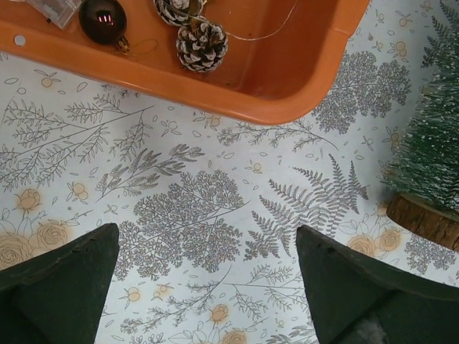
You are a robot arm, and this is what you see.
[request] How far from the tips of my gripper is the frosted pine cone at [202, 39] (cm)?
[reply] 16.2
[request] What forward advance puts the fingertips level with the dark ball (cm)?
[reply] 17.2
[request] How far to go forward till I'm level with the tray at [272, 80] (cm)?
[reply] 14.9
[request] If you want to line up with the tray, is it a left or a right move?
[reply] right
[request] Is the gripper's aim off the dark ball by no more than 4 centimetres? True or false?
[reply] False
